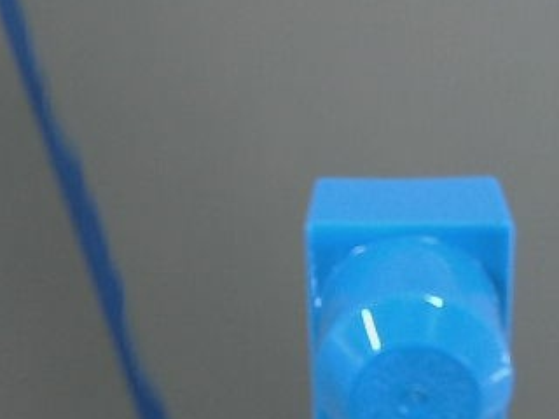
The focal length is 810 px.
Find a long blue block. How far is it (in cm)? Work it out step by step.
Location: (409, 257)
Edges: (311, 350), (507, 350)
Span in pixels = 507 - 311 = 196 px
Physical span ≈ 3.1 cm
Distance from the camera = focal length * physical span / span in pixels = 810 * 3.1 / 196 = 12.8 cm
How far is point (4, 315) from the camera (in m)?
0.29
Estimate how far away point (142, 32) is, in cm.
29.9
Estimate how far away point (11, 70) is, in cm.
29.4
